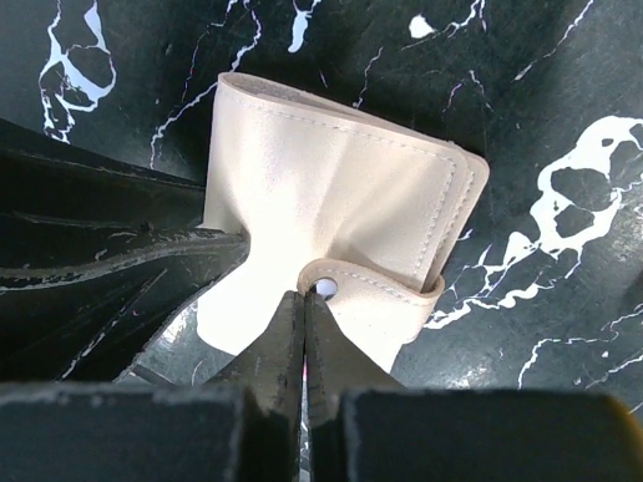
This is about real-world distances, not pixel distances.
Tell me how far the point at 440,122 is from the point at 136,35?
0.095 m

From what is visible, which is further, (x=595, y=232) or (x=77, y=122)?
(x=77, y=122)

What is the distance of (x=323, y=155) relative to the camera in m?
0.135

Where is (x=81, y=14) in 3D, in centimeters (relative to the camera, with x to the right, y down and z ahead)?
(-7.5, -7.1, 14.9)

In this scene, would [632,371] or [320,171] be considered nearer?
[320,171]

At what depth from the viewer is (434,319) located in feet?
0.569

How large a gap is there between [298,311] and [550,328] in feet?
0.297

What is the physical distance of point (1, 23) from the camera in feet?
0.520

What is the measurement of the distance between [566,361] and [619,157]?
0.074 metres

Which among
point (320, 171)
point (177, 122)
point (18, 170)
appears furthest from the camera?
point (177, 122)

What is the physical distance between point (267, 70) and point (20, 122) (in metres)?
0.104

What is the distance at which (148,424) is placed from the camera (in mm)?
33

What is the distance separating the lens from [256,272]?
16.6 centimetres

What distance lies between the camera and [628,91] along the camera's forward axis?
4.70 inches

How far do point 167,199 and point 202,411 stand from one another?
12.9cm

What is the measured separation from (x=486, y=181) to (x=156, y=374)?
0.184m

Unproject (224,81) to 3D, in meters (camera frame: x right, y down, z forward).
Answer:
(-0.027, -0.045, 0.137)

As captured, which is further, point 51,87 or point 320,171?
point 51,87

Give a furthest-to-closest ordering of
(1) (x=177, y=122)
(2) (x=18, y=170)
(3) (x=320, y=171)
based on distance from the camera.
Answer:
(1) (x=177, y=122) → (3) (x=320, y=171) → (2) (x=18, y=170)

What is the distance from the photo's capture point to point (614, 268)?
14.4cm

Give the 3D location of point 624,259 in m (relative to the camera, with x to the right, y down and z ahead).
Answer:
(0.088, 0.005, 0.142)

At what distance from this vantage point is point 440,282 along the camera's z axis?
152mm

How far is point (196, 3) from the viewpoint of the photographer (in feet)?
0.450
